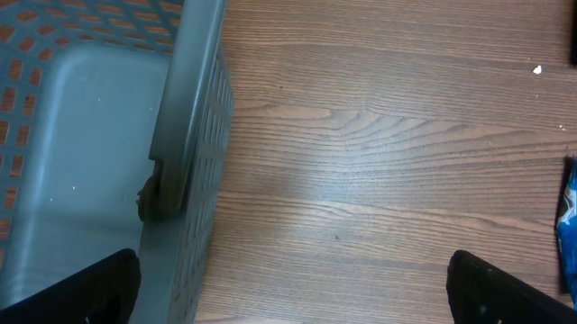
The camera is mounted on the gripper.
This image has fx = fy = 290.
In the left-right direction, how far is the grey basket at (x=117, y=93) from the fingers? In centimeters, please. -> Estimate: 23.1 cm left.
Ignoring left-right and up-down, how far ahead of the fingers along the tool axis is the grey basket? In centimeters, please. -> 31.7 cm from the fingertips.
